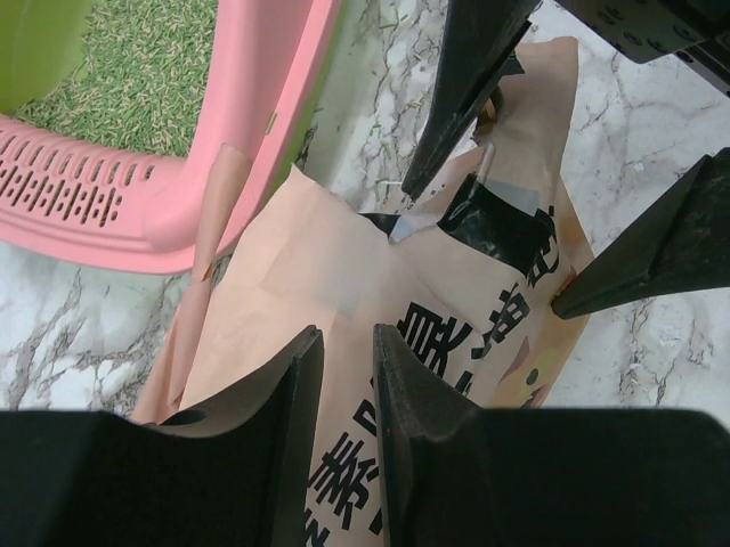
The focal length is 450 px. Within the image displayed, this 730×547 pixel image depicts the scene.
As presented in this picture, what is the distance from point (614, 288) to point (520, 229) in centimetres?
3.7

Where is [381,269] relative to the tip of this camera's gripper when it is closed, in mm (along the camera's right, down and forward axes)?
(11, -22, 1)

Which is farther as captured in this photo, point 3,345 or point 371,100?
point 3,345

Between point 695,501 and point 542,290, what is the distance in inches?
5.26

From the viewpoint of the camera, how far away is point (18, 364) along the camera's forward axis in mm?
368

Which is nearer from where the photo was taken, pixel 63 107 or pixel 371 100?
pixel 371 100

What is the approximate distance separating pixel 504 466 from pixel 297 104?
262 mm

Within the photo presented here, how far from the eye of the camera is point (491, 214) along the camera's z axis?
137mm

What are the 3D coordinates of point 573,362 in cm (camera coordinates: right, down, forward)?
(13.4, 5.5, 29.3)

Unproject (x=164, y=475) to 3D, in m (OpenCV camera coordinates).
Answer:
(-0.020, 0.019, 0.042)

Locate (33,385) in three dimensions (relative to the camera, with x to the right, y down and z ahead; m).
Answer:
(-0.276, 0.087, 0.363)

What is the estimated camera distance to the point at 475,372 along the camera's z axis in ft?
0.470

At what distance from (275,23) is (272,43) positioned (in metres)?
0.011

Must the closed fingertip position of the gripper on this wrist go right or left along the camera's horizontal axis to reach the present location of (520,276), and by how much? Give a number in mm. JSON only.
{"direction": "right", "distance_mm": 54}

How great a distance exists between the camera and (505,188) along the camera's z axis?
5.44 inches

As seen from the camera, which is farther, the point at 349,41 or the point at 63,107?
the point at 63,107

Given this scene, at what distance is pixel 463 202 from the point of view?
0.136 meters

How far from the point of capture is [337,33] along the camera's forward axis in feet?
1.118

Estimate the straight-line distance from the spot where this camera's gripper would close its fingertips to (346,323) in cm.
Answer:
0.8

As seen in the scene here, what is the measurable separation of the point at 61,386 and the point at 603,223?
0.431 meters

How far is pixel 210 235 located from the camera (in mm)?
179

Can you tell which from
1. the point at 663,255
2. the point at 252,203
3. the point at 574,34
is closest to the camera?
the point at 663,255

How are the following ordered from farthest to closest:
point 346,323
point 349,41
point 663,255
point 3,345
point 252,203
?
point 3,345, point 349,41, point 252,203, point 346,323, point 663,255

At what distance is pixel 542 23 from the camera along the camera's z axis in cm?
32.5

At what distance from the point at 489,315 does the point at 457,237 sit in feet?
0.085

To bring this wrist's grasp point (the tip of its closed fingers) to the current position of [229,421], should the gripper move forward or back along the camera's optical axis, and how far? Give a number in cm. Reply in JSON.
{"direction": "back", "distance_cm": 7.8}

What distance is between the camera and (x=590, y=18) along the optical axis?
13.7cm
